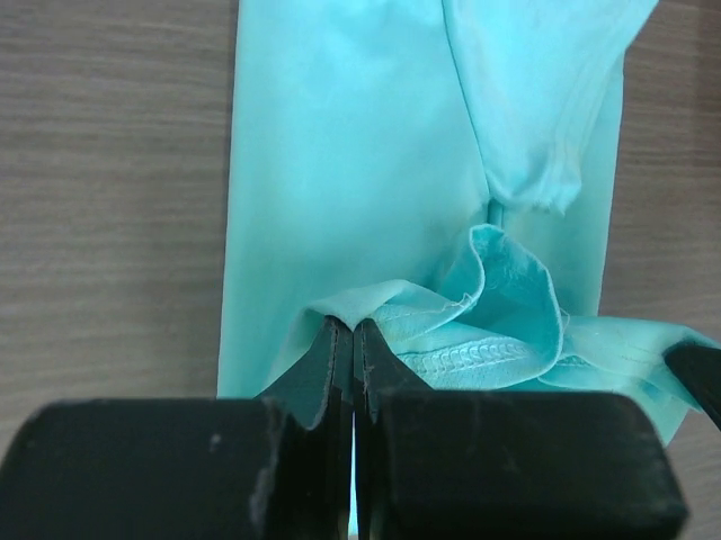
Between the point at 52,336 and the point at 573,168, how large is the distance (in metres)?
0.268

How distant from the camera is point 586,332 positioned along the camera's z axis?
179 mm

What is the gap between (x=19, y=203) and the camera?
0.186 m

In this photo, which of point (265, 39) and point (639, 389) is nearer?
point (639, 389)

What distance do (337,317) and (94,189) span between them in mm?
136

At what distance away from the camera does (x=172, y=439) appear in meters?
0.032

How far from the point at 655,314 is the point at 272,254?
25.7 centimetres

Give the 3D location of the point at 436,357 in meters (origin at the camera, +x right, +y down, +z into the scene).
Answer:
(0.027, 0.030, 0.159)

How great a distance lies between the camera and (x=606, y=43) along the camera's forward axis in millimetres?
253

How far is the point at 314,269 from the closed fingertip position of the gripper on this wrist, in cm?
7.3

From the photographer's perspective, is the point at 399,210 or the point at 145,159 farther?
the point at 399,210

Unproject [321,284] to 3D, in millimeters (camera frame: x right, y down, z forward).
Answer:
(-20, 6, 218)

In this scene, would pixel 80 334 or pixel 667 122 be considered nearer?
pixel 80 334

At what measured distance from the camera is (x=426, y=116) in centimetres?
22.8

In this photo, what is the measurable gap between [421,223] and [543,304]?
0.075 metres

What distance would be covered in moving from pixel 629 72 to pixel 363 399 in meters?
0.304

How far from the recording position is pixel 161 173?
202 mm

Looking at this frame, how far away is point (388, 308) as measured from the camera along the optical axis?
0.510 ft

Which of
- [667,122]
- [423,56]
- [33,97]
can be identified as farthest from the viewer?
[667,122]

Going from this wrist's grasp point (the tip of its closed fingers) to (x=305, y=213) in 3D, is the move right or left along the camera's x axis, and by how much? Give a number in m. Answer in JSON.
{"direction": "left", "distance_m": 0.024}

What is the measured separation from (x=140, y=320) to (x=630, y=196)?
0.973 ft

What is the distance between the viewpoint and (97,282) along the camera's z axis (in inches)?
7.74

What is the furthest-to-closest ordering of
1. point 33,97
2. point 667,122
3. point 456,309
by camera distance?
point 667,122 → point 33,97 → point 456,309

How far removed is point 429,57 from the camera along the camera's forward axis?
0.754ft

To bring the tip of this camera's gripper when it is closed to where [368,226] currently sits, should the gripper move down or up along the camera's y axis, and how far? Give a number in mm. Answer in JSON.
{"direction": "up", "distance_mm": 41}

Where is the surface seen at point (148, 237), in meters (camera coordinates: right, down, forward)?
(-0.098, -0.016, 0.202)

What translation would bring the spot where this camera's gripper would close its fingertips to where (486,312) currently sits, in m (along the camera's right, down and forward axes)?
(0.061, 0.000, 0.056)
